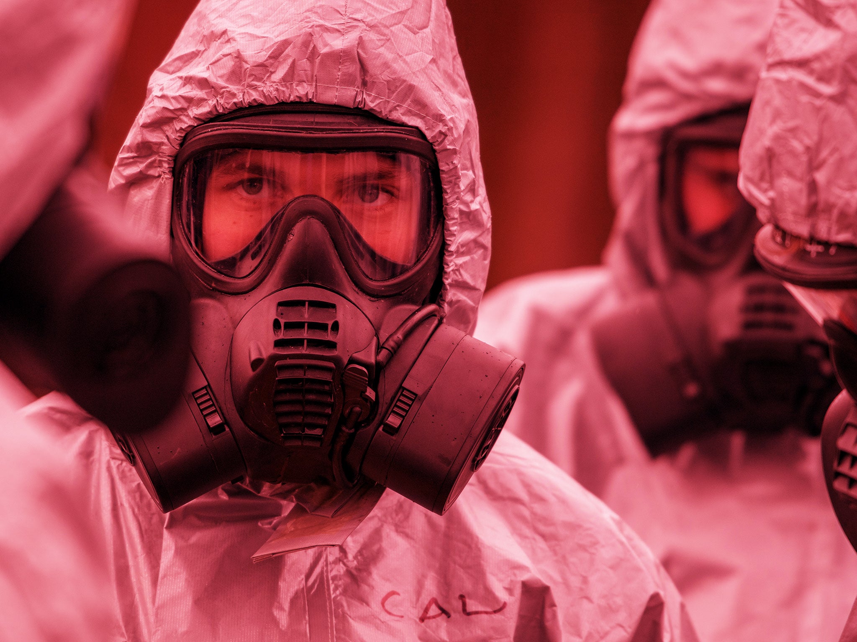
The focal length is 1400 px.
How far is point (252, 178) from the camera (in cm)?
83.7
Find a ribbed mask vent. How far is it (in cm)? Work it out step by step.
Pixel: (304, 401)
Opposite edges: (301, 444), (305, 360)
Span in the image = sqrt((305 - 301)**2 + (444 - 360)**2) = 84 px
Actual span ~ 4.8 cm
Depth = focal length * actual span / span in the image = 1400 * 4.8 / 84 = 80.0 cm
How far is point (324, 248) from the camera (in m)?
0.822
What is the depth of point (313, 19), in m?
0.850
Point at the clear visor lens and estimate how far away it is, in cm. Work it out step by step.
Pixel: (283, 177)
Opposite edges: (183, 203), (438, 208)
Span in the image = sqrt((438 - 183)**2 + (208 - 203)**2) = 255 px
Actual span ~ 15.3 cm
Depth = focal length * actual span / span in the image = 1400 * 15.3 / 255 = 84.0 cm
